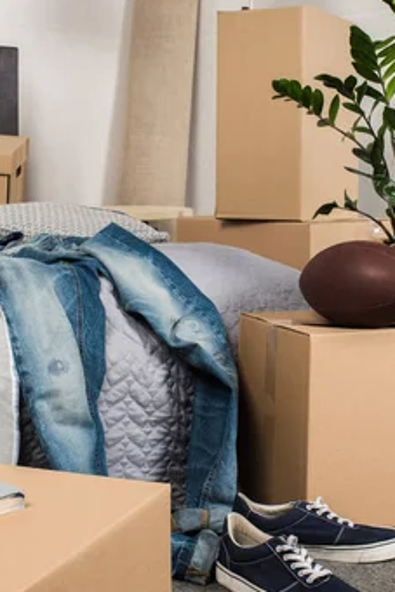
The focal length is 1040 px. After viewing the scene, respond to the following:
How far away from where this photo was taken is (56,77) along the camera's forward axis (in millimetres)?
3875

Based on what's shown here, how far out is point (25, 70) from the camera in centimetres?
378

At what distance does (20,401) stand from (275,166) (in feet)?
4.05

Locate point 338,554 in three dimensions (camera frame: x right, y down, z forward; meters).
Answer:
(0.21, 0.38, 1.58)

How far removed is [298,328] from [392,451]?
0.85ft

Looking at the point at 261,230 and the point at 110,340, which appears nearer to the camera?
the point at 110,340

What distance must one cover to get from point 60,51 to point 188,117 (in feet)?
1.82

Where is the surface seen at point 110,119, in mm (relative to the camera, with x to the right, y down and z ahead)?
(-344, -698, 4063)

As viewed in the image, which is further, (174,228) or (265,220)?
(174,228)

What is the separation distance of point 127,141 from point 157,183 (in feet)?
0.71

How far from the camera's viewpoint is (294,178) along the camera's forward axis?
2569 mm

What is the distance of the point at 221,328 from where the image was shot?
69.6 inches

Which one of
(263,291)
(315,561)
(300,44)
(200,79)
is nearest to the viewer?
(315,561)

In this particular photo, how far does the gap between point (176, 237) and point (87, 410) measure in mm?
1475

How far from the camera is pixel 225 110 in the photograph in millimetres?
2703

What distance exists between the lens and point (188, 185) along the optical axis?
415cm

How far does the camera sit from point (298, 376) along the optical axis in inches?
66.2

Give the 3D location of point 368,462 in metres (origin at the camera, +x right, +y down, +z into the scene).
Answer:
(0.28, 0.27, 1.72)

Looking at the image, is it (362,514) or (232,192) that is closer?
(362,514)

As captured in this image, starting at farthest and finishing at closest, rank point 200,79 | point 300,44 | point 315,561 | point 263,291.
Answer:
point 200,79 > point 300,44 > point 263,291 > point 315,561

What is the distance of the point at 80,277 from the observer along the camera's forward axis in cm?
168

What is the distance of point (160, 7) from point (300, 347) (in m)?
2.53

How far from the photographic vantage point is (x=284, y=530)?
1570 millimetres
